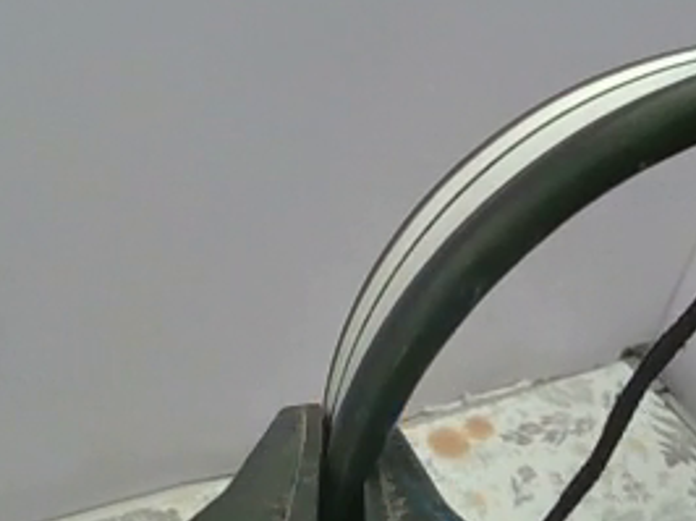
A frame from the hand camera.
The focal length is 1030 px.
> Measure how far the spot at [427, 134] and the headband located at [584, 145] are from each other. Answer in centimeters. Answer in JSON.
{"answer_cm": 67}
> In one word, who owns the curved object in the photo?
Unknown
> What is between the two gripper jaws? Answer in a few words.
A curved black-and-white band
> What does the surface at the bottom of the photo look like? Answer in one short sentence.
It is a pale surface with a floral pattern in grey and orange.
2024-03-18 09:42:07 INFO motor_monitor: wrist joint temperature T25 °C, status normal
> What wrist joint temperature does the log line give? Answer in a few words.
T25 °C
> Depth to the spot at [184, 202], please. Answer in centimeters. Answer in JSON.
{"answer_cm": 71}
